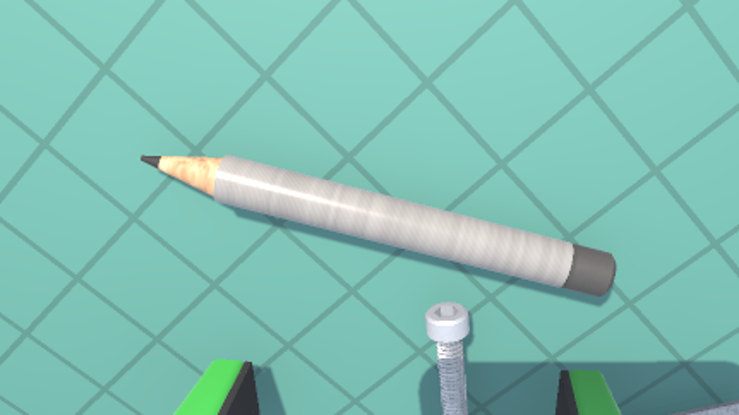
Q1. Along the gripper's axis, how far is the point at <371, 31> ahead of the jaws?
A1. 0.01 meters

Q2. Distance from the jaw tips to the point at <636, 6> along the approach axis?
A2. 0.01 meters

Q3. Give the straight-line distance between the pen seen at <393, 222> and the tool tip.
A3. 0.05 meters

